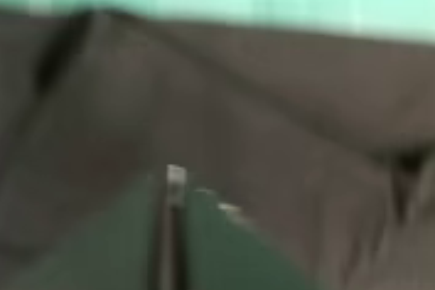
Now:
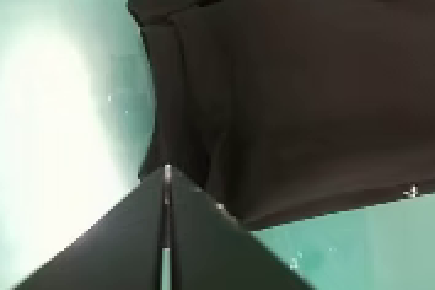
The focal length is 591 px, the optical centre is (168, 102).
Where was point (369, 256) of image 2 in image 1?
out of view
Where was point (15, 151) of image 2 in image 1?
out of view
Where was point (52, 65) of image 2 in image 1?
out of view
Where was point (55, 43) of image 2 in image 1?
out of view
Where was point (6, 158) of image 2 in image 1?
out of view
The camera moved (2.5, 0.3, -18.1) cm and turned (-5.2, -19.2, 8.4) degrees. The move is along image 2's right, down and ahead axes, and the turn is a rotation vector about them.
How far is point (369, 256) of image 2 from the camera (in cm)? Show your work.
Match in image 1: out of view, so can't triangulate
Depth by eye ~ 48.0 cm
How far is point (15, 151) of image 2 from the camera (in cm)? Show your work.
Match in image 1: out of view, so can't triangulate
Depth by eye ~ 45.9 cm
